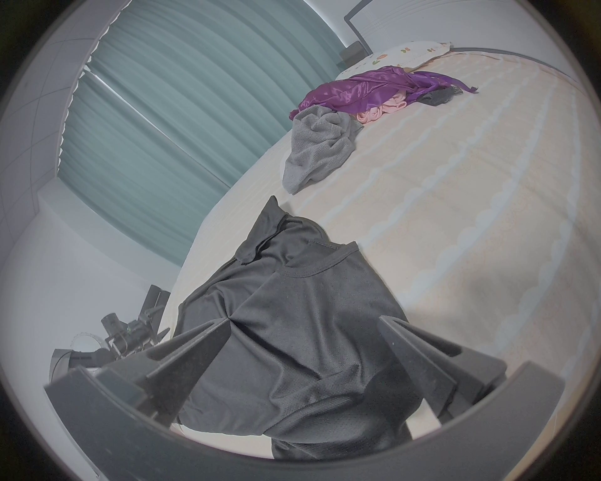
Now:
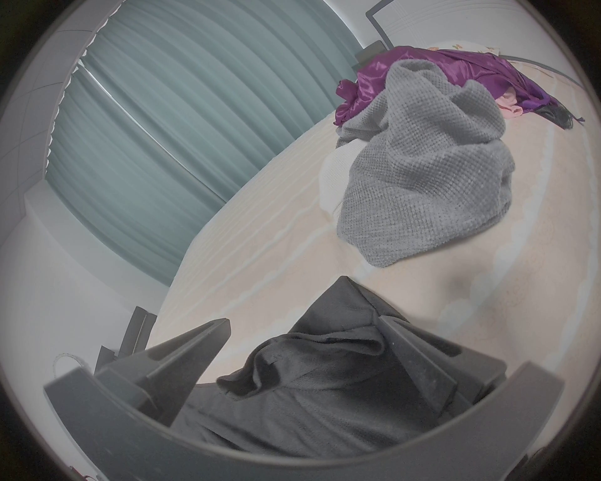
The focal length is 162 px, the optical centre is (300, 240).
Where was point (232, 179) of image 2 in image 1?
[235, 167]
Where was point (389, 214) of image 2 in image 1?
[291, 174]
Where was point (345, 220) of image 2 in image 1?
[283, 180]
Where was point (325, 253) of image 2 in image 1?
[279, 196]
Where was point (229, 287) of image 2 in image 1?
[238, 225]
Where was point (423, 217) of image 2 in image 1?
[298, 173]
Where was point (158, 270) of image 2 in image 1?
[170, 251]
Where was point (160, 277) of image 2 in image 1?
[172, 258]
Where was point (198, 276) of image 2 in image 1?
[215, 233]
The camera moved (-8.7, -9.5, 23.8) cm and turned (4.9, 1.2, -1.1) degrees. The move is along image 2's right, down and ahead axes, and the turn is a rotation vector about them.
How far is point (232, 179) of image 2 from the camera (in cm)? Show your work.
Match in image 1: (235, 167)
Lens distortion: too large to triangulate
Depth ~ 122.0 cm
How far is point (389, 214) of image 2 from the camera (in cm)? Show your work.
Match in image 1: (291, 174)
Lens distortion: too large to triangulate
Depth ~ 10.9 cm
